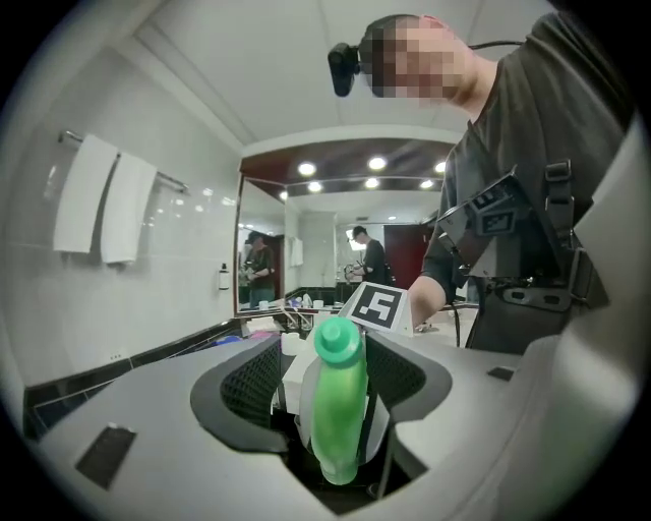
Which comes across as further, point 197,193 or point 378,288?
point 197,193

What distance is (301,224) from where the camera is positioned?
8.431 ft

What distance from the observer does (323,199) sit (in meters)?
2.17

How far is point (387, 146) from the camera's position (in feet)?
2.68

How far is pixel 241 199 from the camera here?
3.491ft

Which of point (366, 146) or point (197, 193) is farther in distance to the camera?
point (366, 146)

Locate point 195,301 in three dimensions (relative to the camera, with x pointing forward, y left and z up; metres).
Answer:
(0.683, 0.694, -0.243)

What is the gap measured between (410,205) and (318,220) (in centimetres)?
149.0

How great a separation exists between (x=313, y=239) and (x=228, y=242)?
170.6 centimetres

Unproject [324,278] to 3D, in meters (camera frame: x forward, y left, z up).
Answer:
(2.570, -0.043, -0.353)

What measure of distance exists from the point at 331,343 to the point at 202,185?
1.06 metres

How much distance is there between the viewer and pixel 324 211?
2.52 m

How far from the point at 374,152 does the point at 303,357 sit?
1.29 meters

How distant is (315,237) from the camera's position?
2.58 meters

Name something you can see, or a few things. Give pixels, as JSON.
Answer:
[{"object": "bottle", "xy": [339, 413]}]

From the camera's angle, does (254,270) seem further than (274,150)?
Yes

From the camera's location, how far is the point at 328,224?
8.456 ft

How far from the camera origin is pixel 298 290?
2498 mm
